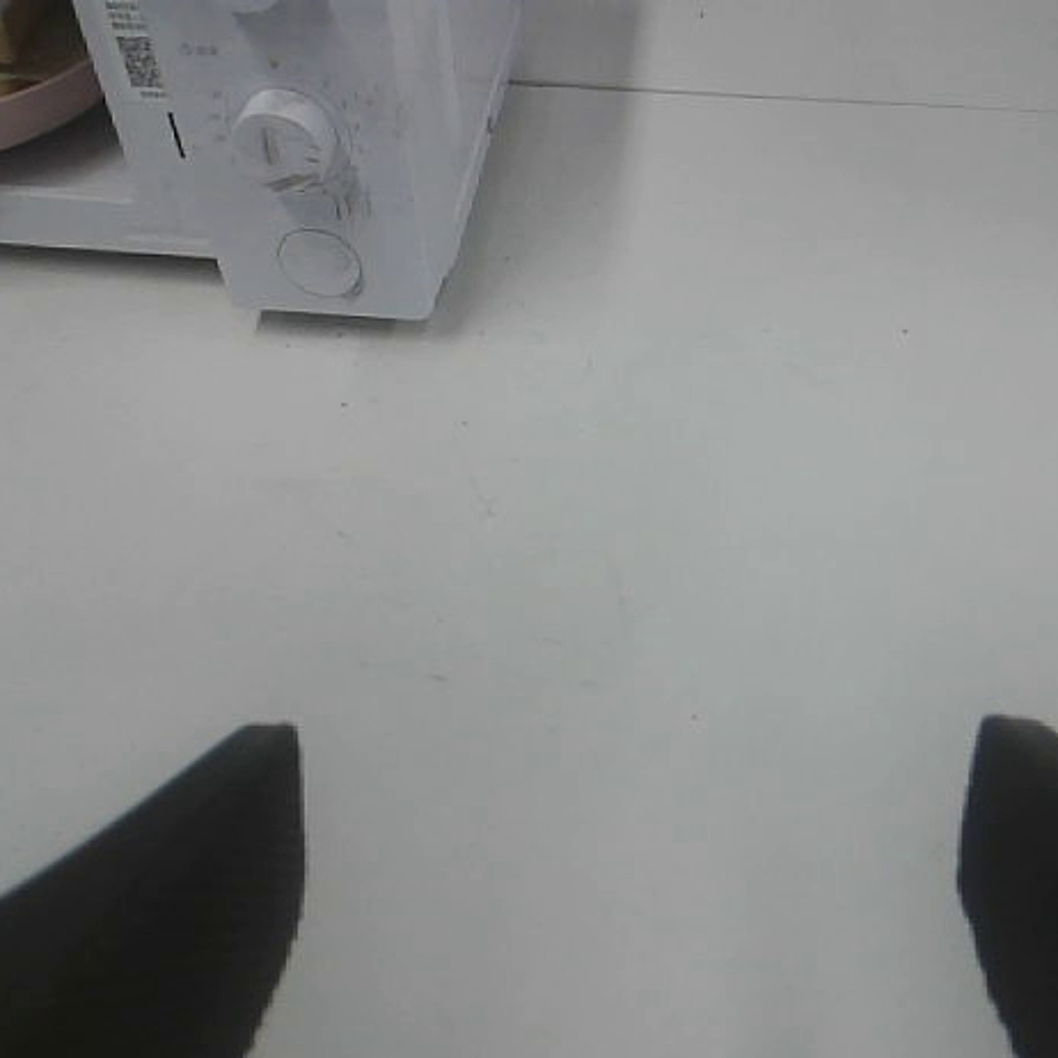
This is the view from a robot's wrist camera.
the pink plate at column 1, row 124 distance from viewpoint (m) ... 0.525
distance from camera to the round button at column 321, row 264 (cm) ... 50.7
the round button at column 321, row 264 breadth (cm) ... 3.5
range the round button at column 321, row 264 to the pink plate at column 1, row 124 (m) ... 0.165
